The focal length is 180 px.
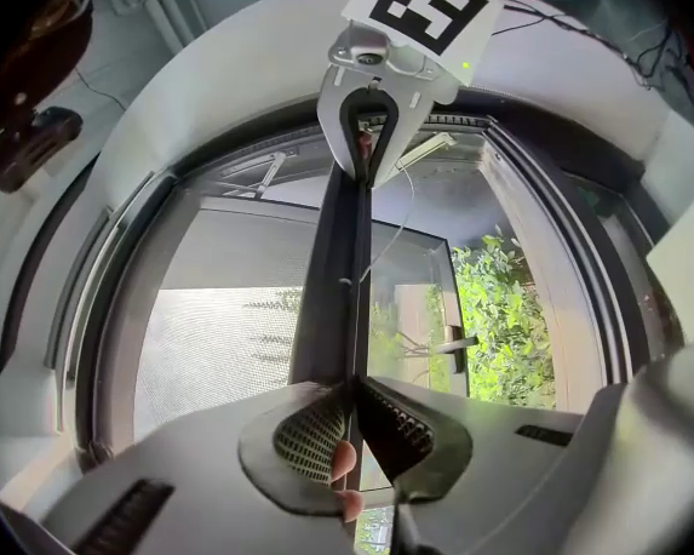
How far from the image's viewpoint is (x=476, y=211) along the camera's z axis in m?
0.51

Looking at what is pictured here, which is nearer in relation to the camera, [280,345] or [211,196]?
[280,345]

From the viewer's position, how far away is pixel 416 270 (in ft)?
1.72

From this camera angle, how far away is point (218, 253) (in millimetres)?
412

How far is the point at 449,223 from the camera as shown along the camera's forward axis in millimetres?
581

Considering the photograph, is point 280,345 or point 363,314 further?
point 280,345

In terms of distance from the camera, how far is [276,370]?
32.7cm

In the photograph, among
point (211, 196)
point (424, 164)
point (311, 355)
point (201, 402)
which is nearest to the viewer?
point (311, 355)

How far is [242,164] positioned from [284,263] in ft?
0.85

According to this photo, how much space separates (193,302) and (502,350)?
77.6 cm

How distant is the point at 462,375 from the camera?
14.14 inches

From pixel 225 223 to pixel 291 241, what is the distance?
20.0cm

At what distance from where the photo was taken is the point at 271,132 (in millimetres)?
314

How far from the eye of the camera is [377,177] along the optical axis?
6.77 inches

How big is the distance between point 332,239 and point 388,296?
35.0cm

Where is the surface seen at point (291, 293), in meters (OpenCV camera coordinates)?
(-0.128, 0.037, 0.410)

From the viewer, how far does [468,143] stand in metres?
0.28

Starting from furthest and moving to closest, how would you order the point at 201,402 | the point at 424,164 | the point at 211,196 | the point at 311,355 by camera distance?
the point at 211,196
the point at 424,164
the point at 201,402
the point at 311,355

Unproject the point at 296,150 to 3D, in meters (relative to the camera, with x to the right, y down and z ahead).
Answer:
(-0.109, -0.269, 0.343)

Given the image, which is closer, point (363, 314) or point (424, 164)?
point (363, 314)

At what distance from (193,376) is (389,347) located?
42.9cm

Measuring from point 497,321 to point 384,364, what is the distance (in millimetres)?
349

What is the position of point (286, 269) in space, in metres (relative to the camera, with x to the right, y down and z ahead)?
(-0.147, -0.020, 0.434)
